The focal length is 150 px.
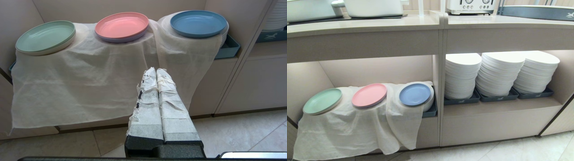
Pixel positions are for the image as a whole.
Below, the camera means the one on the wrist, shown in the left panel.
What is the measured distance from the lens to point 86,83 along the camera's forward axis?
472 mm

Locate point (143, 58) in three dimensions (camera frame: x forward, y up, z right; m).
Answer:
(0.483, 0.082, 0.002)

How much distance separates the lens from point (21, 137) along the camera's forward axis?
79.2cm

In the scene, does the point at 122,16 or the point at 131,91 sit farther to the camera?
the point at 122,16

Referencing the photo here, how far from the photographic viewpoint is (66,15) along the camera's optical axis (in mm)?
703

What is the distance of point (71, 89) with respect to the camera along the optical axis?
0.47m

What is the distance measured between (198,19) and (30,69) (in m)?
0.63

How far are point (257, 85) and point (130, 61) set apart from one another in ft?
1.87

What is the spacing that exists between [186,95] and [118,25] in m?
0.39

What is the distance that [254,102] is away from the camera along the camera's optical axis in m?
0.73

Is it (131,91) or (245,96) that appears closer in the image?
(131,91)

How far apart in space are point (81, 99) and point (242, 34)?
580 mm

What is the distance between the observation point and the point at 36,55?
18.22 inches

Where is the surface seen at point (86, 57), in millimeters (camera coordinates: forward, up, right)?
(470, 85, -186)

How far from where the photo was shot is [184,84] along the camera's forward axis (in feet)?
1.85

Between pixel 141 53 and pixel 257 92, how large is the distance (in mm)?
587

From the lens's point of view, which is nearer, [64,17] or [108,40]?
[108,40]

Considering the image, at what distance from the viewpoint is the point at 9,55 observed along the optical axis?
1.638ft

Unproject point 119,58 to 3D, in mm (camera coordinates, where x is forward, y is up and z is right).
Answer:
(471, 77, -78)

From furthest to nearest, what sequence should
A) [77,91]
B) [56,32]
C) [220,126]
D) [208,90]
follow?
[220,126]
[208,90]
[56,32]
[77,91]

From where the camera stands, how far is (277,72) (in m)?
0.58

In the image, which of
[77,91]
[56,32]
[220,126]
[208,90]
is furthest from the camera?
[220,126]

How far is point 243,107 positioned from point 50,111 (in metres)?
0.87
